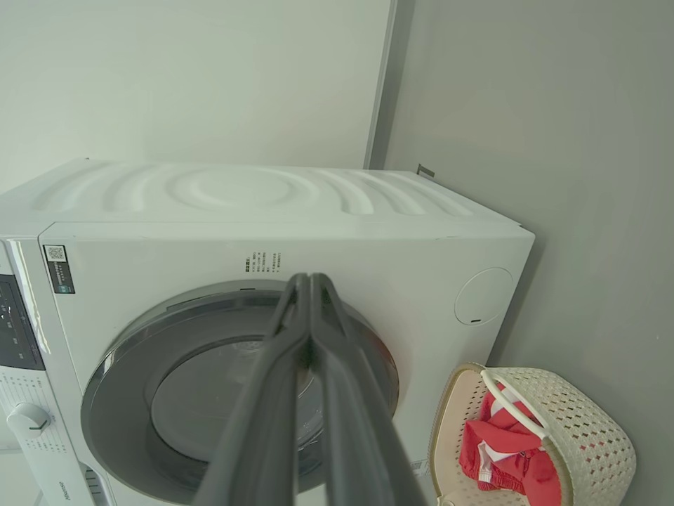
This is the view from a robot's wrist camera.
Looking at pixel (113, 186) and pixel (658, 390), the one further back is pixel (113, 186).
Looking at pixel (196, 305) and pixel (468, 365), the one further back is pixel (468, 365).
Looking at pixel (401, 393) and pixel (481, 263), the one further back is pixel (401, 393).
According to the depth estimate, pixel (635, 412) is 16.0 in from the camera.
